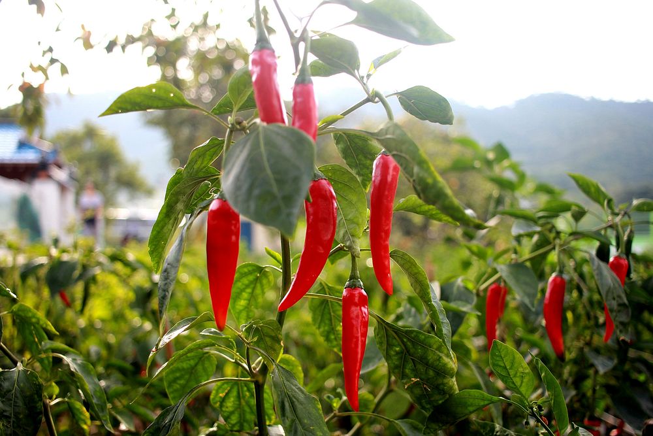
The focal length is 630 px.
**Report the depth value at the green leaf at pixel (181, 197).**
Somewhere near 38.7 centimetres.

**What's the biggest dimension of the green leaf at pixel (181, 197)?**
It measures roughly 8.8 centimetres.

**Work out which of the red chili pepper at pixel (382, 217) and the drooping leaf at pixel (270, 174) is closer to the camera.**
Should be the drooping leaf.

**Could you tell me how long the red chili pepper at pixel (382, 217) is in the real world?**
I'd guess 8.3 centimetres.

